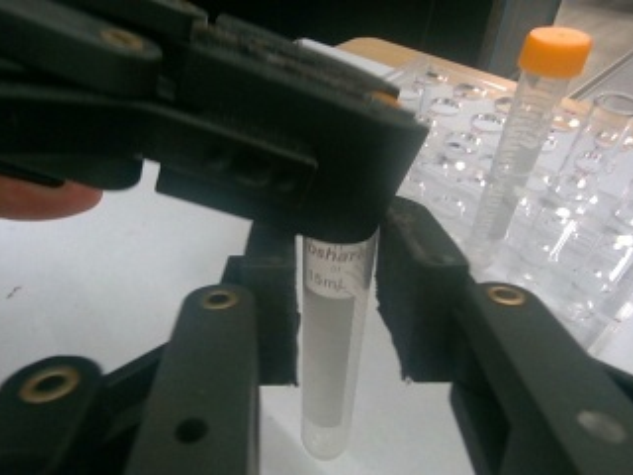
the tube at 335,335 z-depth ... 10 cm
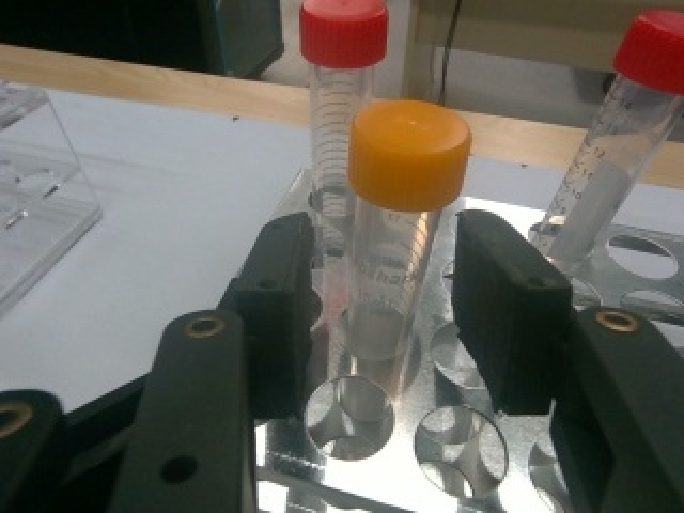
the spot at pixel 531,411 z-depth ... 8 cm
